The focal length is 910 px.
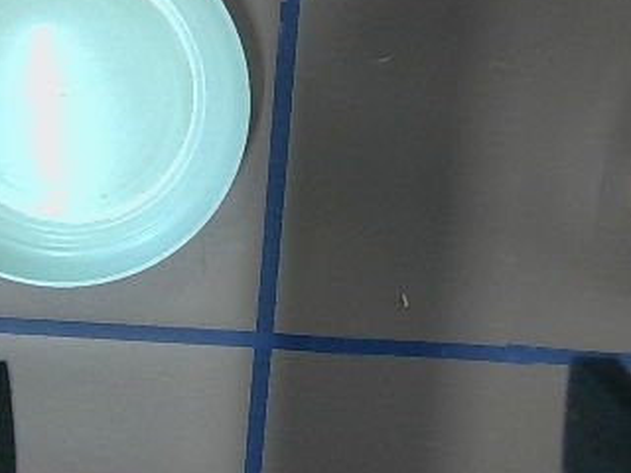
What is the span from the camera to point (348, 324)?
0.521m

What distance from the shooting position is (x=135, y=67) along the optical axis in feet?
1.540

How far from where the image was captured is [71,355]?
513mm

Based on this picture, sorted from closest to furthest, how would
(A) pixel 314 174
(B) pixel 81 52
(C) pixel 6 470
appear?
(C) pixel 6 470 → (B) pixel 81 52 → (A) pixel 314 174

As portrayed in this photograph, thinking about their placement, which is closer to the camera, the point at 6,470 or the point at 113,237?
the point at 6,470

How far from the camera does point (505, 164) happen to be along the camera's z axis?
0.504 m

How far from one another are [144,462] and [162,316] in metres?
0.089

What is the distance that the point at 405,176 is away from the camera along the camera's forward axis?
502 mm

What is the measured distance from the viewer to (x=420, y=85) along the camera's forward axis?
0.489 m

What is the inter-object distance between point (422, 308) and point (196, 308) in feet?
0.414

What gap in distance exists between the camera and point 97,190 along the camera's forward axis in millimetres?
485

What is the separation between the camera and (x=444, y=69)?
48.8cm

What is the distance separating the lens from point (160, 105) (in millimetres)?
476

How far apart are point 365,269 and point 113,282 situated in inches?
5.52

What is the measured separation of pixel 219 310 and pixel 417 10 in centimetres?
19.5

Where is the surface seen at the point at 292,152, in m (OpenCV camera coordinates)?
(-0.012, -0.045, 0.493)

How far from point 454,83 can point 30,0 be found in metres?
0.228

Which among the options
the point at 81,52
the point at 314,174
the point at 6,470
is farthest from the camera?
the point at 314,174

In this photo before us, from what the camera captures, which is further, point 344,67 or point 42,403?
point 42,403

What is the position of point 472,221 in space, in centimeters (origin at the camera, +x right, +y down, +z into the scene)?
(8.5, -0.9, 51.1)

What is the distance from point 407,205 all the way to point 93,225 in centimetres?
17.1

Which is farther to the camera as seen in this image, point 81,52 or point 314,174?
point 314,174

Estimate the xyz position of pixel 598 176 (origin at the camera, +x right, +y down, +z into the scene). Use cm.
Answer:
(15.1, -3.3, 51.0)
